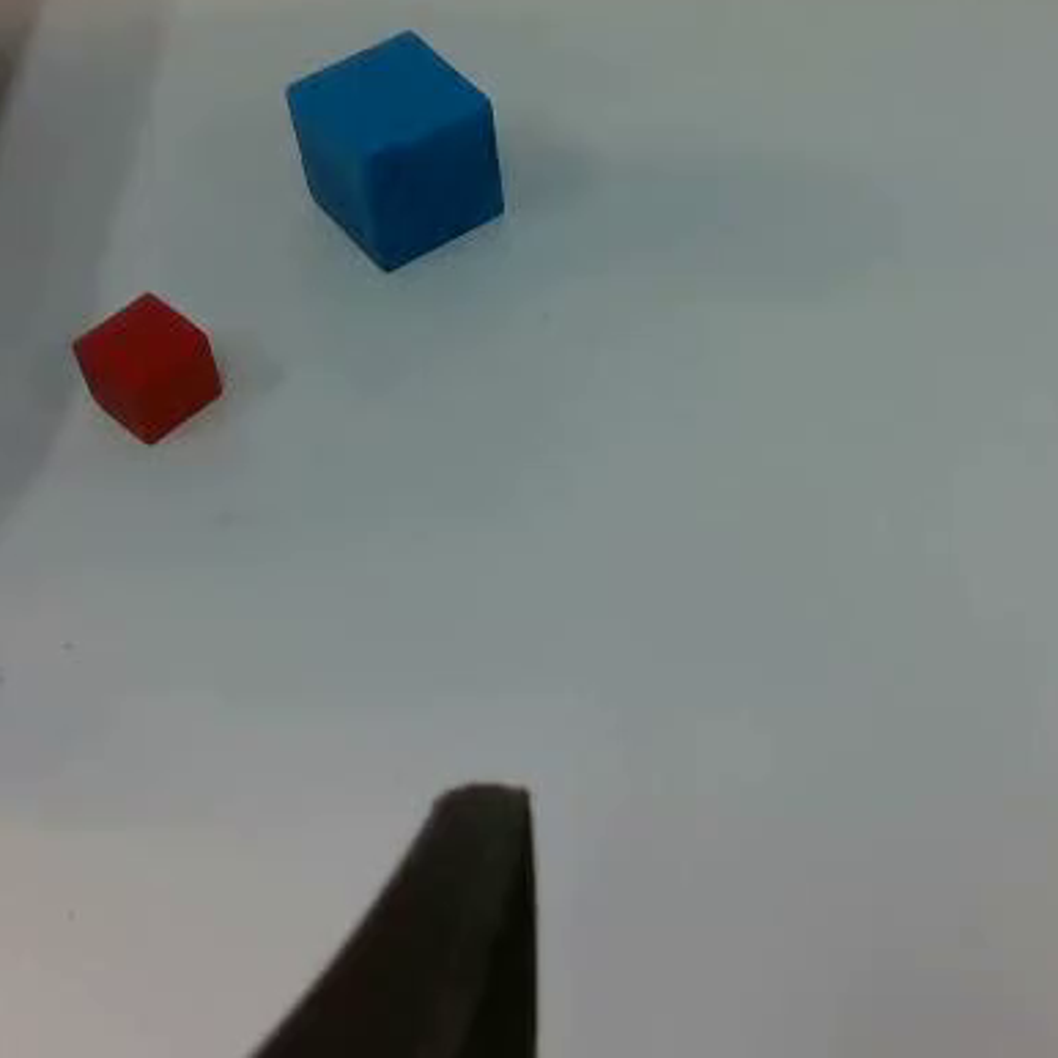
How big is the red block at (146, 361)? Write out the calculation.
Physical span ≈ 3.8 cm
Opposite edges: (114, 316), (187, 419)
Span in the image = sqrt((187 - 114)^2 + (419 - 316)^2) = 126 px
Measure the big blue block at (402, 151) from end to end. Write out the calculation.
Physical span ≈ 6.6 cm
Opposite edges: (355, 56), (447, 240)
Span in the image = sqrt((447 - 355)^2 + (240 - 56)^2) = 206 px
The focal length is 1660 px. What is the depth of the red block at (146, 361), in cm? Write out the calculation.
Depth = focal length * physical span / span in the image = 1660 * 3.8 / 126 = 50.1 cm
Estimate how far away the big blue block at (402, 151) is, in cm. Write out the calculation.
Depth = focal length * physical span / span in the image = 1660 * 6.6 / 206 = 53.2 cm
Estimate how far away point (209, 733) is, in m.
0.447
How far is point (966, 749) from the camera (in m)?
0.434
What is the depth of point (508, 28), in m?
0.642
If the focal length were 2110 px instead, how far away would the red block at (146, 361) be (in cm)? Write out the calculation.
Depth = focal length * physical span / span in the image = 2110 * 3.8 / 126 = 63.6 cm
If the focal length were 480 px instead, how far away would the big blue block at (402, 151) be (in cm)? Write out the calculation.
Depth = focal length * physical span / span in the image = 480 * 6.6 / 206 = 15.4 cm
